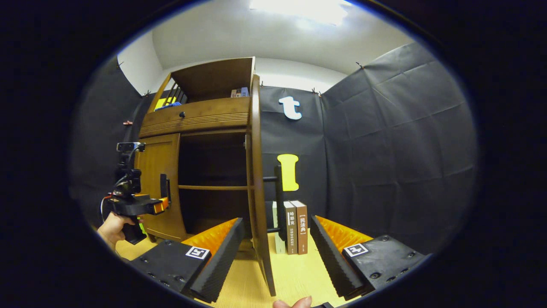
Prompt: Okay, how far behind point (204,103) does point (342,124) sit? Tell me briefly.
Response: Around 53.6 cm, I think.

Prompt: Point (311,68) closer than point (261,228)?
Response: No.

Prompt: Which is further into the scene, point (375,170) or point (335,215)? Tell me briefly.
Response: That's point (335,215).

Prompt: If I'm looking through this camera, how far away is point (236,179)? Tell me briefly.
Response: Approximately 77.9 cm.

